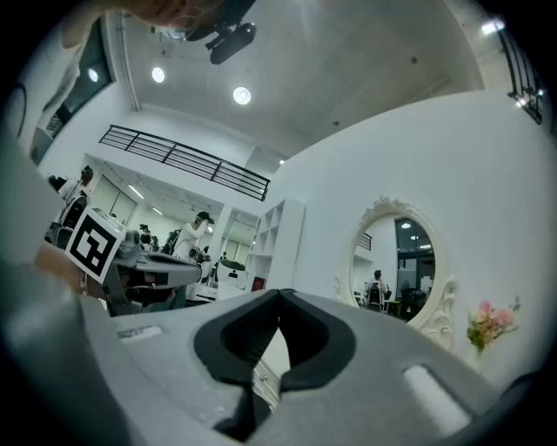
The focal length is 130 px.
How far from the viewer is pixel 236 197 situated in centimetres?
352.6

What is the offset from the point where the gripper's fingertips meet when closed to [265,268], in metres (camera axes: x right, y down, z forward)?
(-0.195, 0.582, 1.643)

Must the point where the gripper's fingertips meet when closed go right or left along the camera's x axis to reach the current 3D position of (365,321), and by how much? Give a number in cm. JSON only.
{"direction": "right", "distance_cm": 5.4}

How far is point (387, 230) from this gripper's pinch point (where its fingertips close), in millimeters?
778

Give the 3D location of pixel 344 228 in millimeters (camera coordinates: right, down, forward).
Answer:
(467, 42, 889)

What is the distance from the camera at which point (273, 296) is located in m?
0.094

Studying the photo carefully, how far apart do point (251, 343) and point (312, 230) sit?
1.217 metres

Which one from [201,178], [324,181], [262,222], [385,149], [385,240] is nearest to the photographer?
[385,240]

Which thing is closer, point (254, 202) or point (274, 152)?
point (254, 202)

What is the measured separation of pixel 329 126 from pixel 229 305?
534.7 centimetres

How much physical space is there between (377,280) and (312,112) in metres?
4.928

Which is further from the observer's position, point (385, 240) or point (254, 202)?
point (254, 202)

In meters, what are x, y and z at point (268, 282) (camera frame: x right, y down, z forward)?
(-0.100, 0.536, 1.110)

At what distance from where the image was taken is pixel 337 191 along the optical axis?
109.6cm

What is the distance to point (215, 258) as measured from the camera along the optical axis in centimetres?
298.1

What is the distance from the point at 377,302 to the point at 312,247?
67.8cm

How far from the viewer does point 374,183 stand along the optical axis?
2.477ft

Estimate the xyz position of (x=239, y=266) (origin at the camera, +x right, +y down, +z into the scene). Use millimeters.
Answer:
(-758, 823, 2367)

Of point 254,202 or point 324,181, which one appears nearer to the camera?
point 324,181

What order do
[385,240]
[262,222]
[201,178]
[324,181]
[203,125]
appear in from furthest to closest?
[203,125] > [201,178] > [262,222] > [324,181] > [385,240]

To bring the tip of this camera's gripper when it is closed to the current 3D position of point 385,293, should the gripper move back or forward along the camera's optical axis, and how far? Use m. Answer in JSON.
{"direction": "forward", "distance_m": 0.391}

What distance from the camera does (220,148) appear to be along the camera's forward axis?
3961 millimetres

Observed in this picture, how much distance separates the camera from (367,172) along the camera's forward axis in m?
0.834

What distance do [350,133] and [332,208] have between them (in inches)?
35.94

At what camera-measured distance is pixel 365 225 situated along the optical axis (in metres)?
0.699

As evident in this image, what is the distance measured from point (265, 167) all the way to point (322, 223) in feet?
13.979

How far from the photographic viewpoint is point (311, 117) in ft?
11.903
